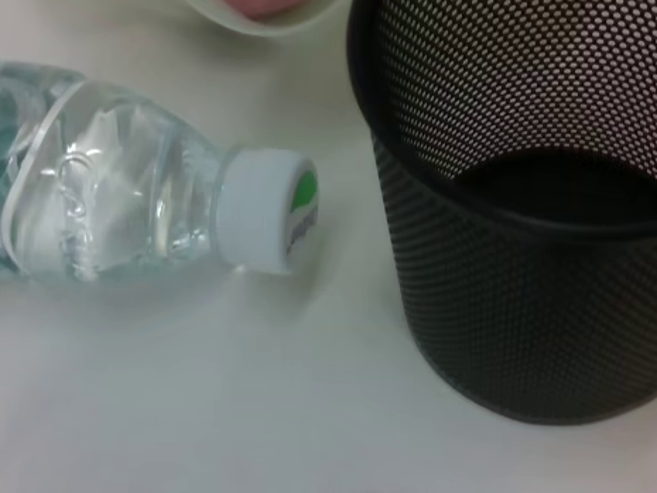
In the real scene, the surface at column 338, row 480 and the surface at column 297, row 214 are separated by 0.069 m, point to point.
Checking the surface at column 451, row 458 against the surface at column 24, row 48, the one with less depth is the surface at column 451, row 458.
In this image, the depth of the surface at column 587, row 184 is roughly 0.237 m.
Straight-line distance, the surface at column 551, row 315 to the surface at column 587, row 184: 0.087 m.
